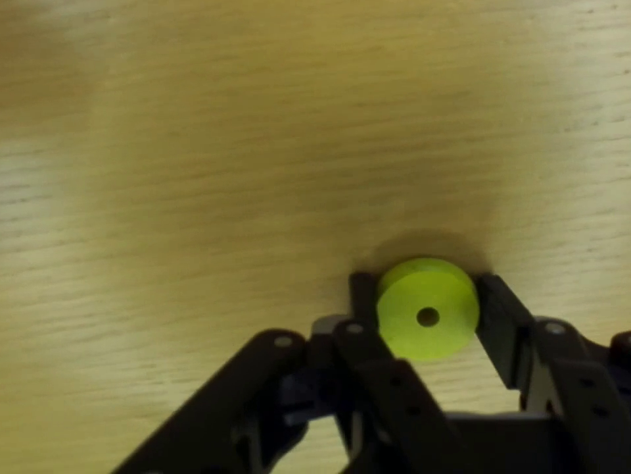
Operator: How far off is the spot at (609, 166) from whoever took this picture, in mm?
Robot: The camera is 152 millimeters from the spot at (609, 166).
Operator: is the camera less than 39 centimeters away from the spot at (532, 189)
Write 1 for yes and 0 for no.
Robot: 1
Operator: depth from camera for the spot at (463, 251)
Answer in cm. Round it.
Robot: About 16 centimeters.
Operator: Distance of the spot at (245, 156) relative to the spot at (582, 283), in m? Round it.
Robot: 0.13 meters
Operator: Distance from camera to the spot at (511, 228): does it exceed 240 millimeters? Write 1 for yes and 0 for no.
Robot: 0
